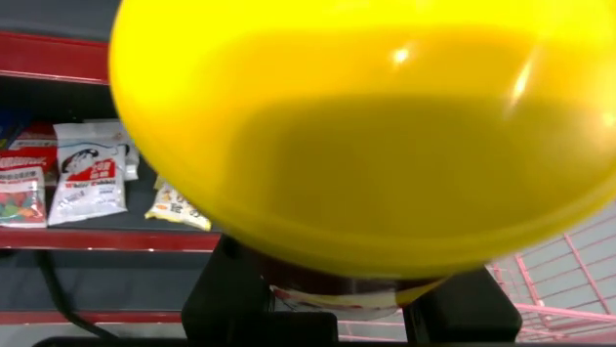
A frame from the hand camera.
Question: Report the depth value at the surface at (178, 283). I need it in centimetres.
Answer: 96.1 centimetres

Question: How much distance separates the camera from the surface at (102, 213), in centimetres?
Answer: 63.6 centimetres

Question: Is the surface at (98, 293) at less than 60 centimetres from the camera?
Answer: No

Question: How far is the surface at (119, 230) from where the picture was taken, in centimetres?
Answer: 63.5 centimetres

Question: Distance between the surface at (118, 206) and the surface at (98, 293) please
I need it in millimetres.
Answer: 455 millimetres

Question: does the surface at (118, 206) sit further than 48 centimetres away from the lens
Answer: Yes

